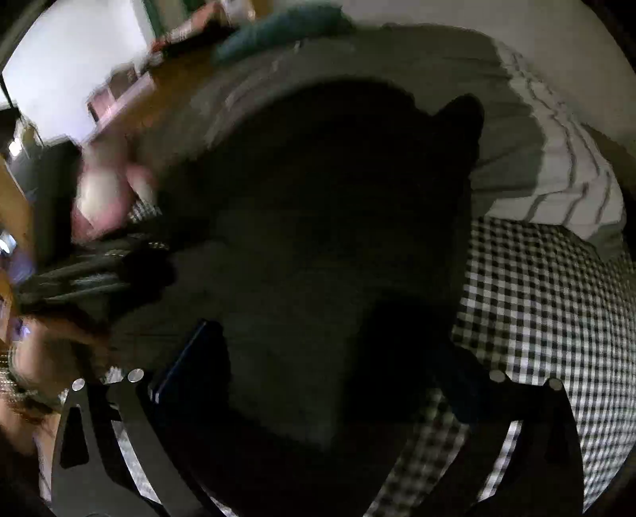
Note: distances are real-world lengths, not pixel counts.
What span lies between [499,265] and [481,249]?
0.033 meters

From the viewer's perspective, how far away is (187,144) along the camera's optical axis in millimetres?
441

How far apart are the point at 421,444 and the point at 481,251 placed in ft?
0.751

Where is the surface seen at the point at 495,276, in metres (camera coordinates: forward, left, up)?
(0.230, -0.210, -0.020)

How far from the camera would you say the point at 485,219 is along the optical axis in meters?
0.281

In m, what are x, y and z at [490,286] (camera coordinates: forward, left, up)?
(0.225, -0.197, -0.029)

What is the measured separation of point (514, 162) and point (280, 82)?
0.439 metres

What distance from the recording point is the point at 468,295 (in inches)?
8.91

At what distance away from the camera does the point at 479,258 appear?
249 millimetres

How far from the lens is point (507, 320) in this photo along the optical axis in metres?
0.195

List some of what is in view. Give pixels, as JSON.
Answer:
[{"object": "pink plush toy", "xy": [103, 190]}]

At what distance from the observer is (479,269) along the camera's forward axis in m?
0.241

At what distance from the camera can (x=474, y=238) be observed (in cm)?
26.7

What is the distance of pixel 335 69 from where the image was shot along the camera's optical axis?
15.07 inches
